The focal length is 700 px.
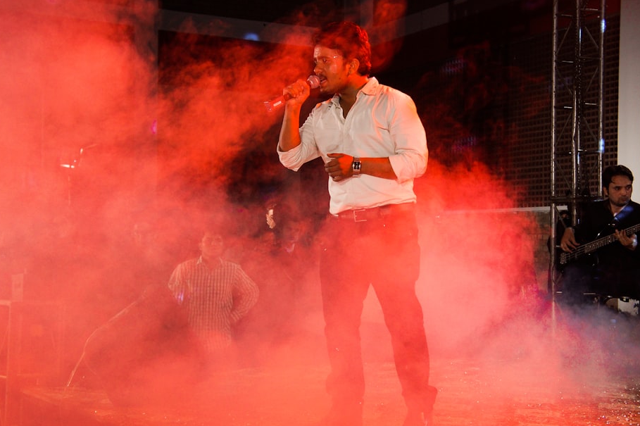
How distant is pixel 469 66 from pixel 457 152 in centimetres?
126

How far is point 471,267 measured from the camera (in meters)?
6.83

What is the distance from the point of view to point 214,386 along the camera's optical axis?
3839 millimetres

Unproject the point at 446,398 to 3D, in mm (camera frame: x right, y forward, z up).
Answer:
(627, 3499, -922)

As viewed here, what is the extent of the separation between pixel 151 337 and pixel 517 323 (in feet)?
12.3

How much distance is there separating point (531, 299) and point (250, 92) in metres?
4.04

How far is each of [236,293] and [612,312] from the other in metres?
3.11

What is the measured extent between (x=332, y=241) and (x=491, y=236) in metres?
6.61

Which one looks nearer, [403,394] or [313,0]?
[403,394]

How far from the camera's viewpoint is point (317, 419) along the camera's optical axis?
9.82ft

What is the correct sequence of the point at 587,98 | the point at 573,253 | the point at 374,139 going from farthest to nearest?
the point at 587,98, the point at 573,253, the point at 374,139

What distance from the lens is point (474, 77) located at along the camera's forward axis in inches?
400

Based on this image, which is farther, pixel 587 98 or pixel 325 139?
pixel 587 98

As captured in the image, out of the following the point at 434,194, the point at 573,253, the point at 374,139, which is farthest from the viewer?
the point at 434,194

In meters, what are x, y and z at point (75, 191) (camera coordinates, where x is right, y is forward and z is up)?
(-2.21, 6.29, 0.19)

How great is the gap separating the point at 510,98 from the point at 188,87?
4.49 metres

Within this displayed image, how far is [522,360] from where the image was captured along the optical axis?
493 cm

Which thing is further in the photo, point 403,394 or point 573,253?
point 573,253

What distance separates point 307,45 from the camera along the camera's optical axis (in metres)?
11.1

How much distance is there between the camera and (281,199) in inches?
437

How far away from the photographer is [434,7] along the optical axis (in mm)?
10654

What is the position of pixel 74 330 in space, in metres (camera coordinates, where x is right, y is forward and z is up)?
(-1.45, 4.12, -0.70)

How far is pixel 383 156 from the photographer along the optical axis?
8.63 feet
